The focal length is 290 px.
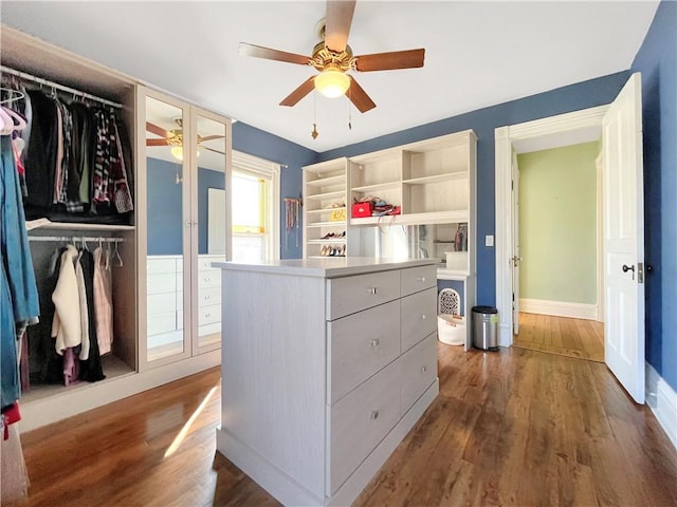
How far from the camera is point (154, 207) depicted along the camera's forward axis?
217 cm

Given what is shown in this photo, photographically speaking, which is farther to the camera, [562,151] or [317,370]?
[562,151]

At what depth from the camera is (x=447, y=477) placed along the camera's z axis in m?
1.23

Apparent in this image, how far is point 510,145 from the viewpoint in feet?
9.70

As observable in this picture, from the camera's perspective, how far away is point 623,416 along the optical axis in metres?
1.69

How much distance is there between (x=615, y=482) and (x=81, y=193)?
317cm

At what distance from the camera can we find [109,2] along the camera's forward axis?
67.9 inches

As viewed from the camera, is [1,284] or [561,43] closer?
[1,284]

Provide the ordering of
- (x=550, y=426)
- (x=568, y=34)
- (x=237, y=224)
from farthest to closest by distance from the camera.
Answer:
(x=237, y=224), (x=568, y=34), (x=550, y=426)

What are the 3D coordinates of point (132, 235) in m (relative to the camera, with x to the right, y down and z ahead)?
(-1.48, -0.13, 2.07)

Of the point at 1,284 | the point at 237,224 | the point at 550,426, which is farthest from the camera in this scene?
the point at 237,224

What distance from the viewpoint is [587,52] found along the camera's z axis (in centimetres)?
219

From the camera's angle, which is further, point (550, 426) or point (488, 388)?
point (488, 388)

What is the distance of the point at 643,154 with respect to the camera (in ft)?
6.66

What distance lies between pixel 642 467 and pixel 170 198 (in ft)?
10.4

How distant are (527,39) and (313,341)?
8.27 feet

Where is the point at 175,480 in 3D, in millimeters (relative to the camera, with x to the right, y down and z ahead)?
(-695, 964, 1228)

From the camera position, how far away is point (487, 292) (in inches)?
121

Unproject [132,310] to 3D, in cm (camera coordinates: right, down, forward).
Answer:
(-147, 40, 206)

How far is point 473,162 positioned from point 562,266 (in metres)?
2.38

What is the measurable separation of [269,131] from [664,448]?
4276 millimetres

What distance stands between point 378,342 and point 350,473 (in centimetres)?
50

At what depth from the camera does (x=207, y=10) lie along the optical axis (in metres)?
1.79
